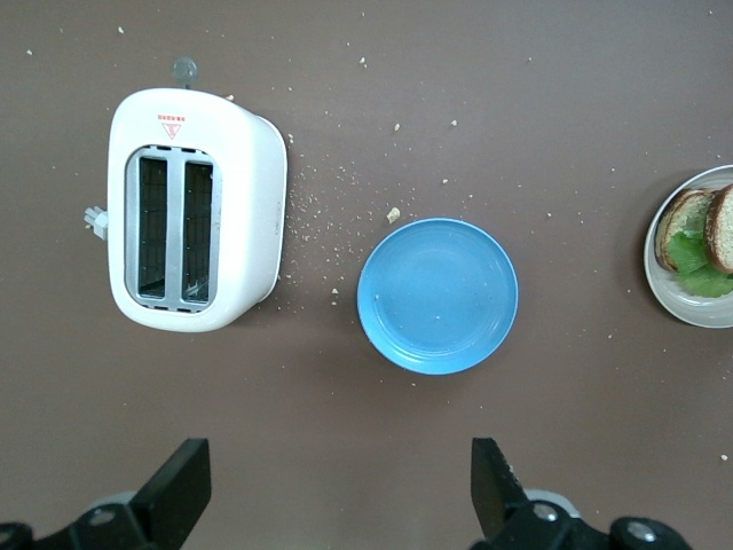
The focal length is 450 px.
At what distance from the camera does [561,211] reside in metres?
0.545

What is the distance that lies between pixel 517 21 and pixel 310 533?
0.728 meters

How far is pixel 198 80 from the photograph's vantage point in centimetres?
52.6

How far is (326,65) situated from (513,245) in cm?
31.3

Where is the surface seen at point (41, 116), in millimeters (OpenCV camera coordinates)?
(-402, -200, 538)

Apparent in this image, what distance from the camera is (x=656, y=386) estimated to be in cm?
58.6

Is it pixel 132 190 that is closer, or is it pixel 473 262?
pixel 132 190

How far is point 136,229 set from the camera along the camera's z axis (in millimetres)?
403

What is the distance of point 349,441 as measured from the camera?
61.3cm

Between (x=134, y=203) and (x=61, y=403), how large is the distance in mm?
389

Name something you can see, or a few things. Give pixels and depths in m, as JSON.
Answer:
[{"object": "sandwich", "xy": [701, 234], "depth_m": 0.504}]

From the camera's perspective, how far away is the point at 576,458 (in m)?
0.609

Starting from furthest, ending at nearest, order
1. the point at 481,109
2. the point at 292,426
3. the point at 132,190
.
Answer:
the point at 292,426
the point at 481,109
the point at 132,190

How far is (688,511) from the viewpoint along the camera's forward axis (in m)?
0.621

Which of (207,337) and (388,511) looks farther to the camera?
(388,511)

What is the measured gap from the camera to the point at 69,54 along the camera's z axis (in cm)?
52.4

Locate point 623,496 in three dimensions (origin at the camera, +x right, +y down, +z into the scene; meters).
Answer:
(0.357, 0.305, 0.619)

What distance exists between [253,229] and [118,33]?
1.050 ft
